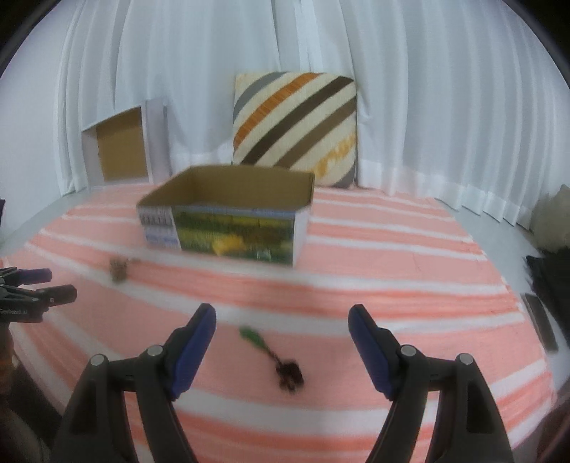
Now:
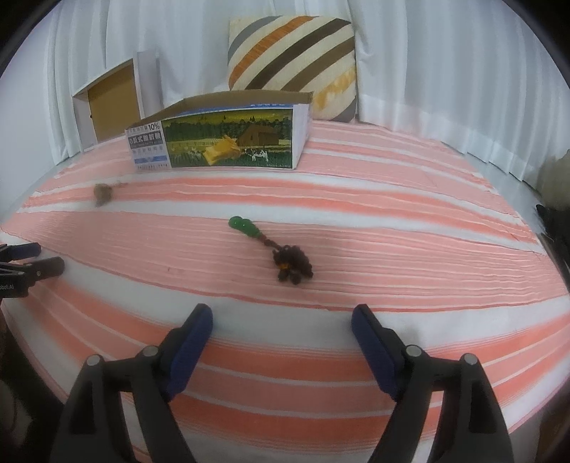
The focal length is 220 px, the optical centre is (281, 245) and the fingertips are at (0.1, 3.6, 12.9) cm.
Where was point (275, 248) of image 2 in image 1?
[277, 361]
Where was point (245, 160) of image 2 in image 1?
[250, 257]
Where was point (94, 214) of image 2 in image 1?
[111, 293]
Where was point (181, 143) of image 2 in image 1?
[191, 232]
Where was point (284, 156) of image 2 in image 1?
[286, 257]
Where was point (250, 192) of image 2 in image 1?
[256, 295]
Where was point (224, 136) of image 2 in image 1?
[232, 234]
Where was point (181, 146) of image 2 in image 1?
[190, 235]
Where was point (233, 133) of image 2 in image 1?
[240, 232]
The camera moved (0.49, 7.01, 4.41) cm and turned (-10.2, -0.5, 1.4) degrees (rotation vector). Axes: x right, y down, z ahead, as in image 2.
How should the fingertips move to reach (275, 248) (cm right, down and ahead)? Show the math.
In image 1: (277, 361)
Lens distortion: too large to triangulate
Depth ≈ 15.9 cm
Right of the camera = (x − centre x) × depth ÷ focal length = (275 − 281) × 15.9 ÷ 220 = -0.4 cm
Down from the camera = (y − centre y) × depth ÷ focal length = (248 − 245) × 15.9 ÷ 220 = 0.2 cm
Offset = (right, down, depth) − fingertips = (-0.4, 0.2, 15.9) − (0.1, 3.6, 12.9) = (-0.5, -3.4, 3.0) cm
If I closed now, would that point be between the fingertips? no
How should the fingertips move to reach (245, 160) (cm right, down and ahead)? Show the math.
In image 1: (250, 257)
Lens distortion: too large to triangulate
Depth ≈ 26.3 cm
Right of the camera ≈ -4.6 cm
Down from the camera ≈ -10.8 cm
Offset = (right, down, depth) − fingertips = (-4.6, -10.8, 26.3) − (0.1, 3.6, 12.9) = (-4.7, -14.4, 13.4) cm
If I closed now, would that point be between the fingertips? no
